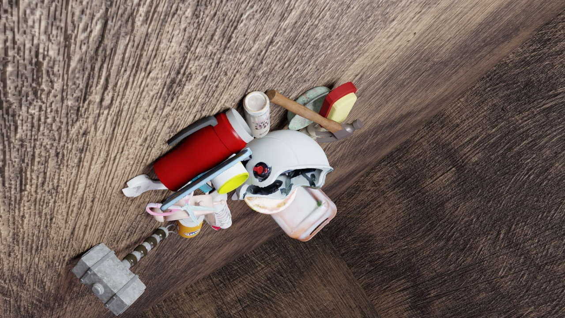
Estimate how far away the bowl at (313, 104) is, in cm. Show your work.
Opposite edges: (321, 86), (291, 130)
Physical span across the view: about 13.6 cm
Span in the image = sqrt((321 - 291)^2 + (130 - 86)^2) = 53 px
Focal length: about 410 px
Distance = focal length * physical span / span in the image = 410 * 13.6 / 53 = 105.2 cm
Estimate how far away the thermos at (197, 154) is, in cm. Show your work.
Opposite edges: (156, 175), (243, 119)
Physical span across the view: about 21.1 cm
Span in the image = sqrt((243 - 156)^2 + (175 - 119)^2) = 103 px
Distance = focal length * physical span / span in the image = 410 * 21.1 / 103 = 84.0 cm
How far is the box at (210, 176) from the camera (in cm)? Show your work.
Opposite edges: (160, 206), (251, 151)
Physical span across the view: about 22.0 cm
Span in the image = sqrt((251 - 160)^2 + (206 - 151)^2) = 106 px
Distance = focal length * physical span / span in the image = 410 * 22.0 / 106 = 85.1 cm
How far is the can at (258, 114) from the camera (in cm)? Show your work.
Opposite edges: (256, 91), (256, 138)
Physical span across the view: about 10.1 cm
Span in the image = 138 - 91 = 47 px
Distance = focal length * physical span / span in the image = 410 * 10.1 / 47 = 88.1 cm
